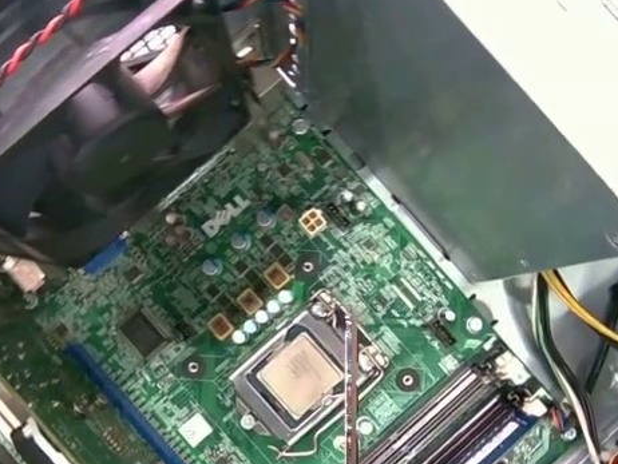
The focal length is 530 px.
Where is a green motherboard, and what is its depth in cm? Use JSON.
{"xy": [177, 365], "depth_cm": 26.3}
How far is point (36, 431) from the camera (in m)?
0.191
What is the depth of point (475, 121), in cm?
15.4
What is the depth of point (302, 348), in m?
0.257
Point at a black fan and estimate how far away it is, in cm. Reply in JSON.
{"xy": [96, 135], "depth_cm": 15.0}
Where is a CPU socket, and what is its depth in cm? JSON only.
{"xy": [289, 383], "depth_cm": 25.7}
